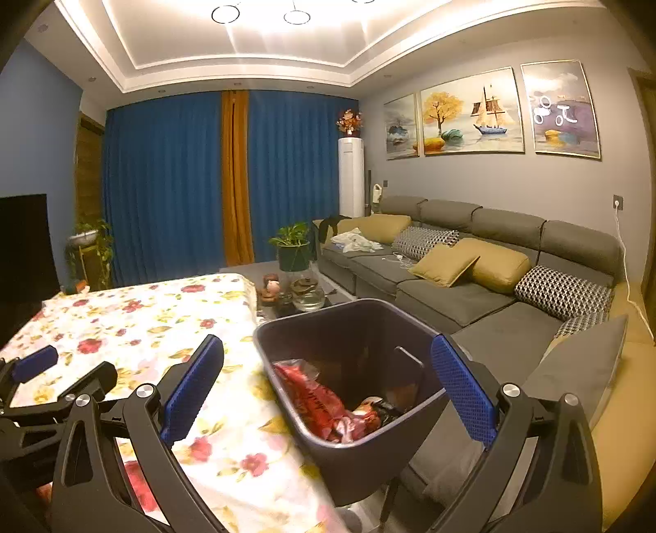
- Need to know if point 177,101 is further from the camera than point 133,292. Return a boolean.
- true
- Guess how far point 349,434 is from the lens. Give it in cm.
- ~30.5 cm
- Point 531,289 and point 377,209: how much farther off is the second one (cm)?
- ~216.7 cm
